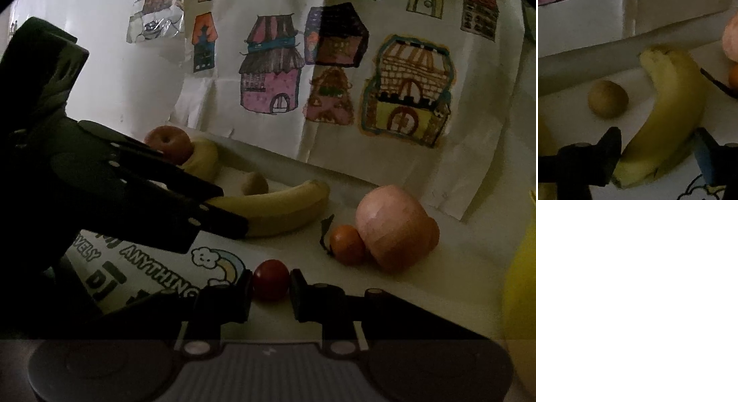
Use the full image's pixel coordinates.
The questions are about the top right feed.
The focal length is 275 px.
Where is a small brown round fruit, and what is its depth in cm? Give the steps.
Position in the image: (608, 100)
Edge pixels: (587, 99), (629, 99)
Span in pixels = 629 − 587 = 42 px
Real span ≈ 3.0 cm
Depth = focal length × real span / span in pixels = 275 × 3.0 / 42 = 19.6 cm
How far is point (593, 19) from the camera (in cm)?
20.3
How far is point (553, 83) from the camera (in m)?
0.214
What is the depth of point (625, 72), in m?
0.243
